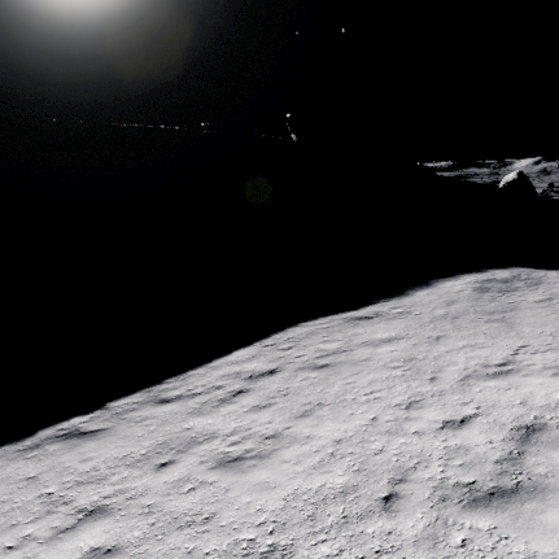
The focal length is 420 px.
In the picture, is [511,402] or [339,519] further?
[511,402]

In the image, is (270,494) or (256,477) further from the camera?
(256,477)

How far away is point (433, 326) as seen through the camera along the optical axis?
12762 millimetres

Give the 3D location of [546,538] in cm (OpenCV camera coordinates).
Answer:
(303, 293, 465)

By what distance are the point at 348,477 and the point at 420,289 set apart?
12.7m

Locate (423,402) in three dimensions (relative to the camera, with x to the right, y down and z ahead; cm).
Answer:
(294, 249, 832)

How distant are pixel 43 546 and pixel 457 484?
5906mm

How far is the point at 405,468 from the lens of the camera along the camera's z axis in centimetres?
638

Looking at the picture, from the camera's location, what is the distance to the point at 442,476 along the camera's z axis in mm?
6044

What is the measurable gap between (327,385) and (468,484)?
442 cm

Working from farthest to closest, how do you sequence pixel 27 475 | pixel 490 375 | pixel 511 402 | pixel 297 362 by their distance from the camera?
pixel 297 362, pixel 490 375, pixel 27 475, pixel 511 402

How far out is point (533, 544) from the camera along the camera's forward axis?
4618 millimetres

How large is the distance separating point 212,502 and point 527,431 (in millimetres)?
5174

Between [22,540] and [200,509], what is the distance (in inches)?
103

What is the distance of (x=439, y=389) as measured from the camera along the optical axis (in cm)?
874

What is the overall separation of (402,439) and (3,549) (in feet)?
20.4

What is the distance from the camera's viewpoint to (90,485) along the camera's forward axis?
7.70 meters

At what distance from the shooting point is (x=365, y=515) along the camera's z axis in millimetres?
5598

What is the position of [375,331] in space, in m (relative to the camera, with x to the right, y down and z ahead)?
(3.11, 1.66, 13.12)

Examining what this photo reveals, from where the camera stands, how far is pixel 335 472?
6638mm

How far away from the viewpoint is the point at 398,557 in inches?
191

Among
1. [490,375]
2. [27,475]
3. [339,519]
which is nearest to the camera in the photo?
[339,519]

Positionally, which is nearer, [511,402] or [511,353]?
[511,402]
